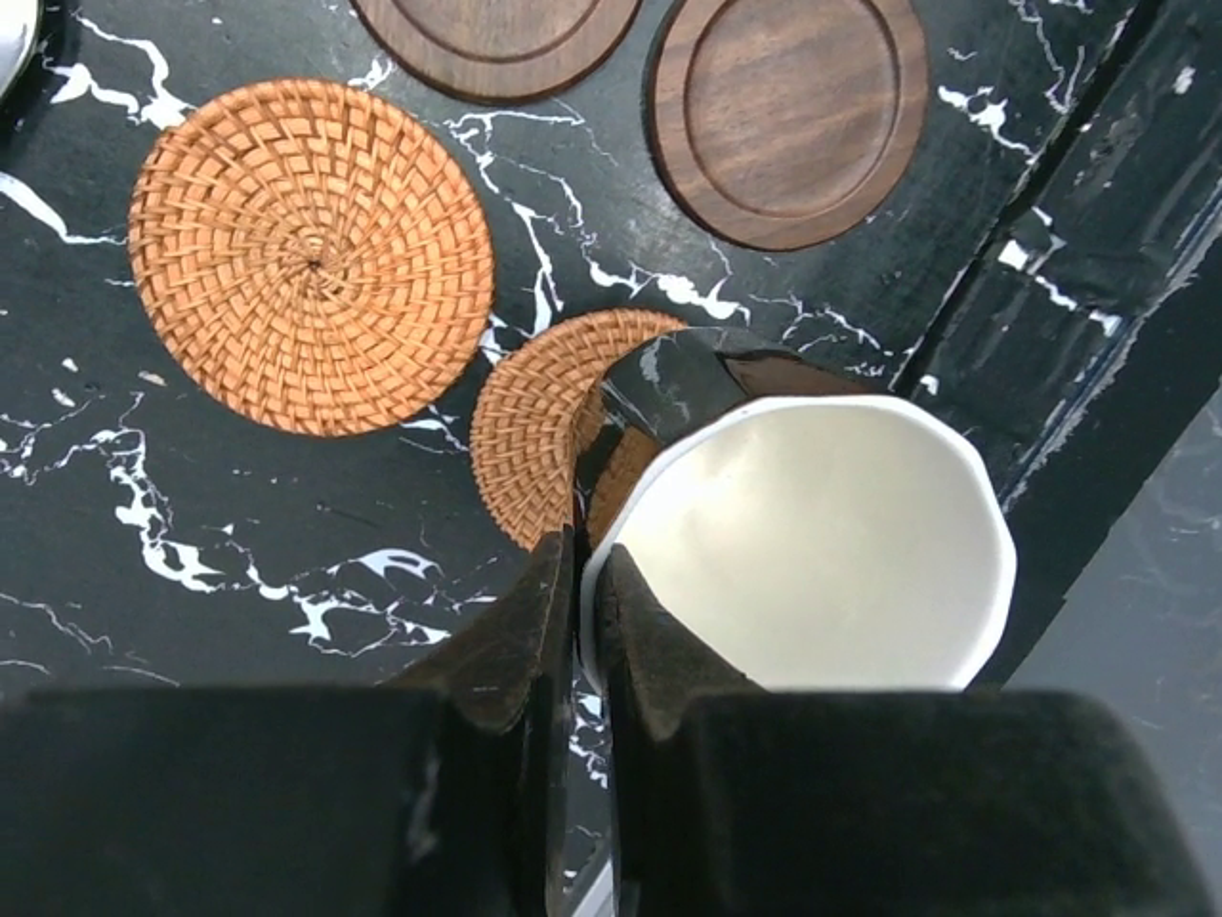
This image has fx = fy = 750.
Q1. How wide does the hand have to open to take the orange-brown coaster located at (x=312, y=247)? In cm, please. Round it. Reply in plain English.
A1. Just about 11 cm.

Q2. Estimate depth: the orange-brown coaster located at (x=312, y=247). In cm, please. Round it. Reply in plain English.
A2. Roughly 23 cm from the viewpoint.

